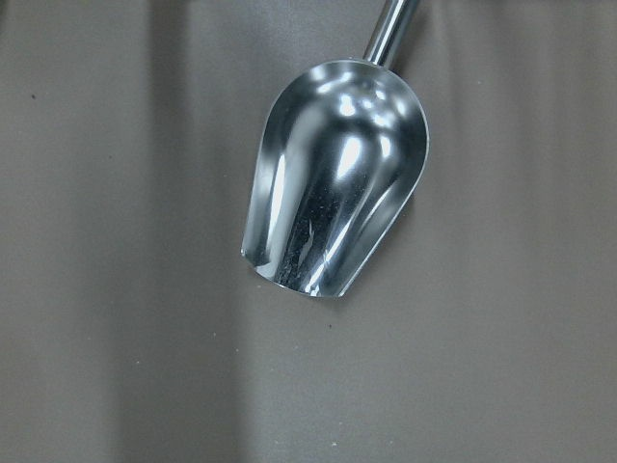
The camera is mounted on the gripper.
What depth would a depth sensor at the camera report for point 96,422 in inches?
About 11.8 in
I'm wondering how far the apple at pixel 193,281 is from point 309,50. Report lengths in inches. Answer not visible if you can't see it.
not visible
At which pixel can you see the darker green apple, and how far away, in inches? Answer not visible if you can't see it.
not visible
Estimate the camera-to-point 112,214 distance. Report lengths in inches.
About 11.8 in
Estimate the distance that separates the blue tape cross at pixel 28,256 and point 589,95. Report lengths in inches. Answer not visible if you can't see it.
not visible
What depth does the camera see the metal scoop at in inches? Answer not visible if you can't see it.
About 10.9 in
